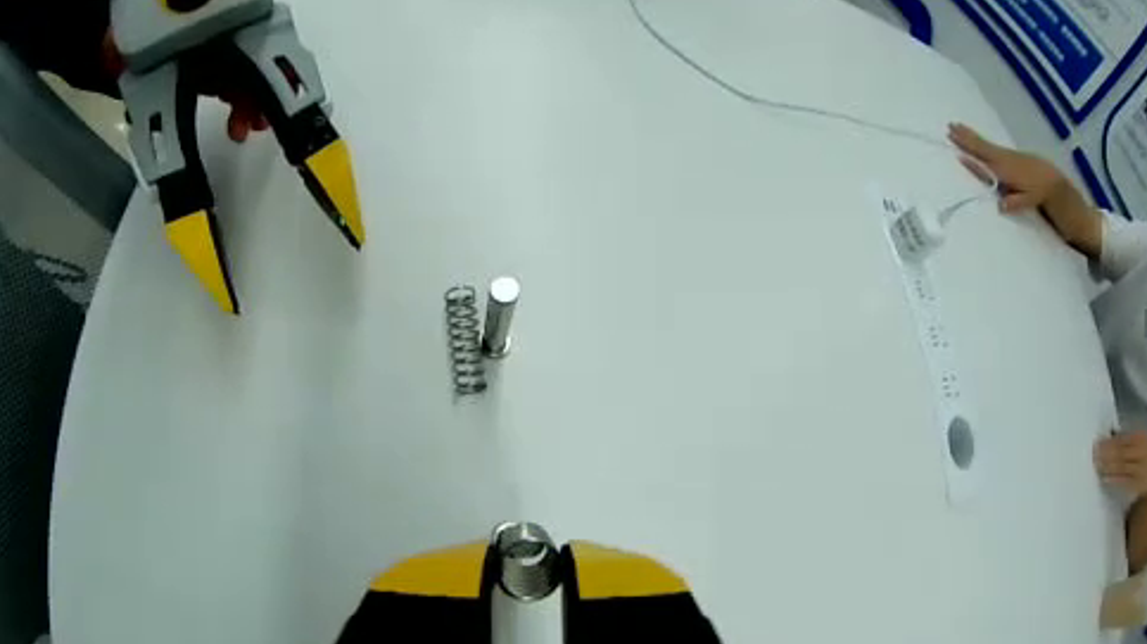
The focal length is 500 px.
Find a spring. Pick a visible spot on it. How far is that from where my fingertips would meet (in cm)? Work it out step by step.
Where the fingertips would meet: at (545, 537), depth ≈ 12.5 cm
Spring: at (461, 317), depth ≈ 24.9 cm
Forward = object depth − fingertip depth = 24.9 − 12.5 = 12.4 cm
Right of the fingertips ≈ -3.9 cm
Down from the fingertips ≈ -5.7 cm
Distance = √(forward² + right² + down²) = √(12.4² + (-3.9)² + (-5.7)²) = 14.2 cm
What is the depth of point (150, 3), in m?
0.12
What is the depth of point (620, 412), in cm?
24.1
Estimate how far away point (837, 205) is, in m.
0.34
